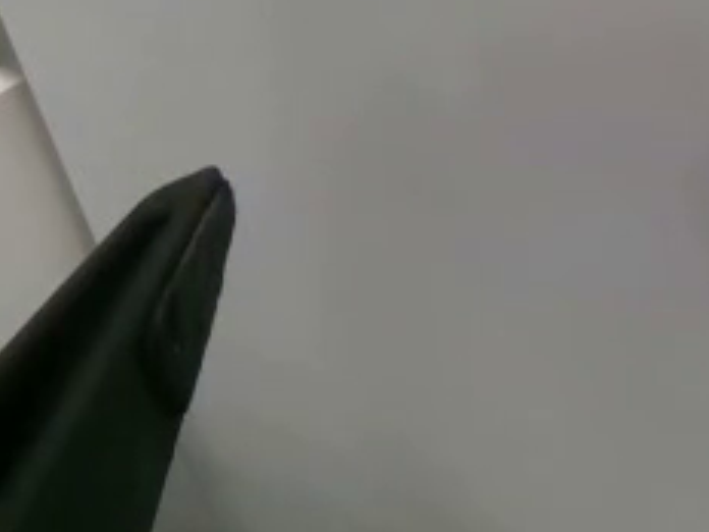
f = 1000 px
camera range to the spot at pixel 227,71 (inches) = 13.2
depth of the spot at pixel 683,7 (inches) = 8.2
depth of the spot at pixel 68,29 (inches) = 15.0
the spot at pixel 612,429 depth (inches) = 12.6
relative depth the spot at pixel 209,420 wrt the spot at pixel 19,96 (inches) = 3.9
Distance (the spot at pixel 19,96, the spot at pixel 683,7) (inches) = 12.3
